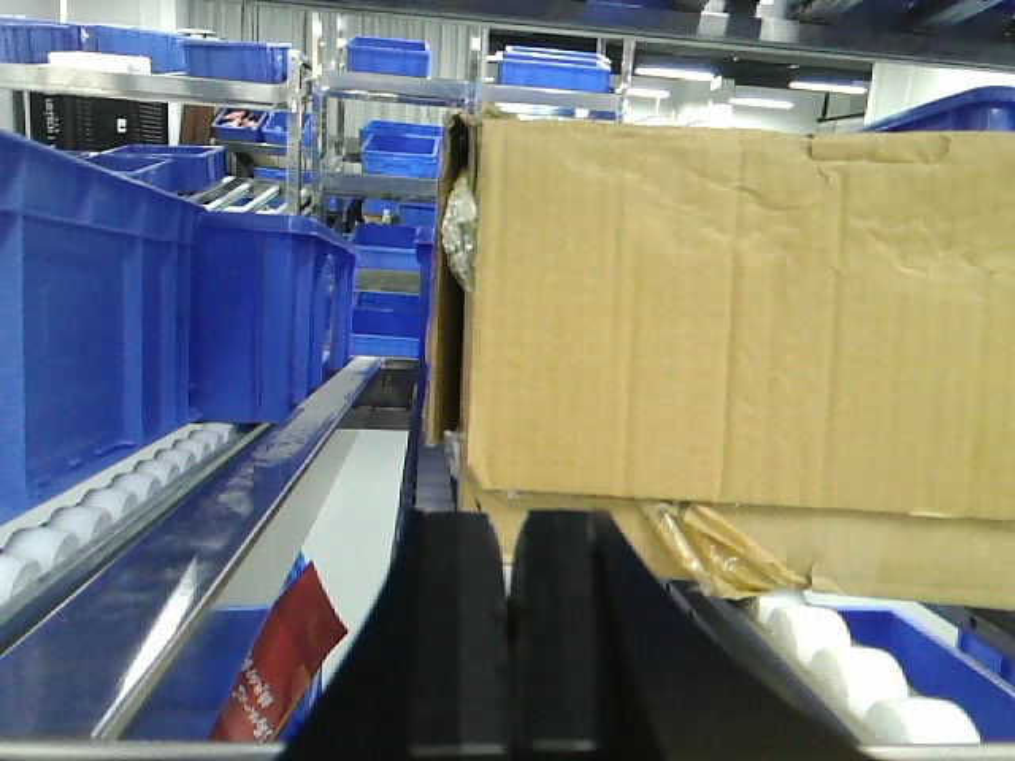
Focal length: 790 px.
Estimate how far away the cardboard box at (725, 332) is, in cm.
32.2
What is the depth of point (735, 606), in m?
0.336
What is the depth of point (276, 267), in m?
0.611
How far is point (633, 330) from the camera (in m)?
0.321
